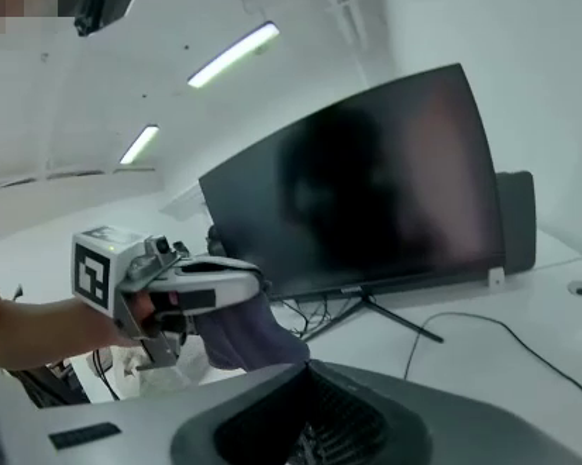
**Question:** Camera-to-pixel x=162, y=145 range in mm?
**Answer:** 3886

**Question:** Which one is farther, camera-wise: pixel x=165, y=371 or pixel x=426, y=103?
**Answer:** pixel x=165, y=371

**Question:** How far does pixel x=368, y=134 lie from the point of view of this shot in mm?
**Answer:** 346

**Question:** From this vantage point, how far off is pixel x=120, y=179 in mm?
**Answer:** 3799

**Question:** What distance is pixel x=285, y=131 from the camera at in mm?
**Answer:** 412

